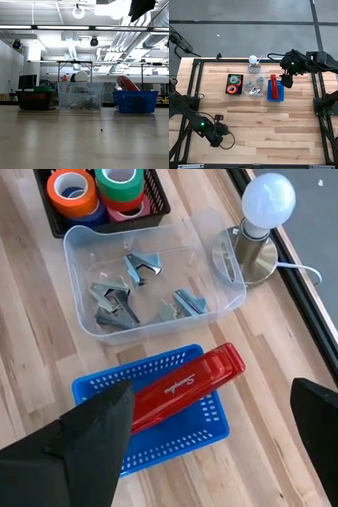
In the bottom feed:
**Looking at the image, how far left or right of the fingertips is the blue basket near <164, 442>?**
Left 4.2cm

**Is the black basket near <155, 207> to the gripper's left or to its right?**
Left

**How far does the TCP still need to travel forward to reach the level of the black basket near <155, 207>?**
~38.4cm

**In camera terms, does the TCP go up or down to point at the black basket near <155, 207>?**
Up

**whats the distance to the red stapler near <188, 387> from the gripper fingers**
~19.5cm

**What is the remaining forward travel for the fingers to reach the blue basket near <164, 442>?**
~21.0cm

